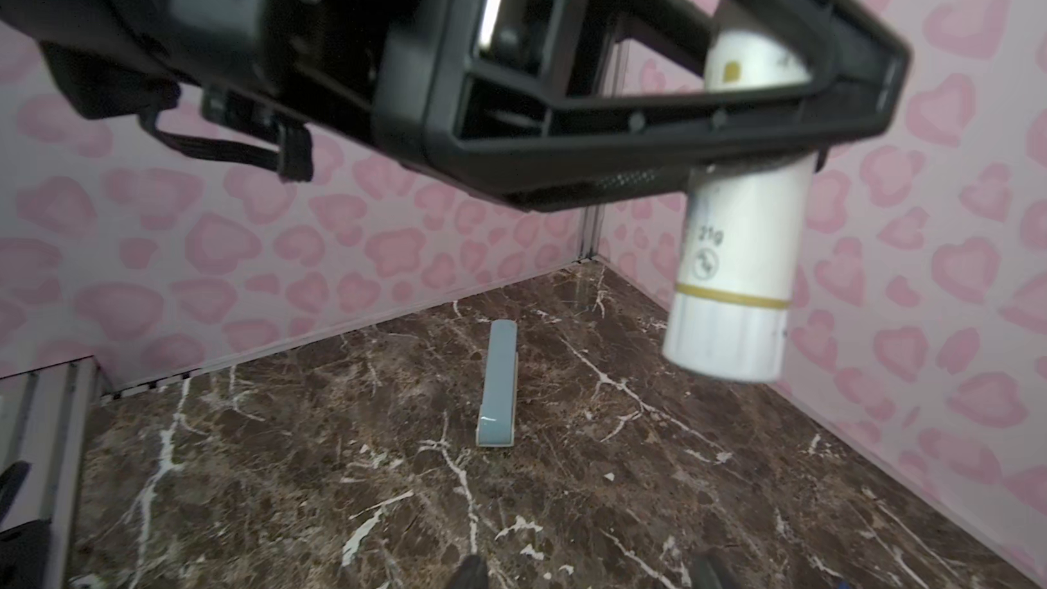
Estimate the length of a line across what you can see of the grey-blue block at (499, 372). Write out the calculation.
Actual span ≈ 14.8 cm
Opposite edges: (494, 448), (503, 319)
Span in pixels = sqrt((503 - 494)^2 + (448 - 319)^2) = 129 px
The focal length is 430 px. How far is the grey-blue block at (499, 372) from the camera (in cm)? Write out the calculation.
Distance = focal length * actual span / span in pixels = 430 * 14.8 / 129 = 49.3 cm
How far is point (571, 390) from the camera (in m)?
0.563
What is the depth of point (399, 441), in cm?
46.6
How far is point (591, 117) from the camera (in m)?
0.073
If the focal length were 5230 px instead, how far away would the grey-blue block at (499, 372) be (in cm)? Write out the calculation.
Distance = focal length * actual span / span in pixels = 5230 * 14.8 / 129 = 600.0 cm
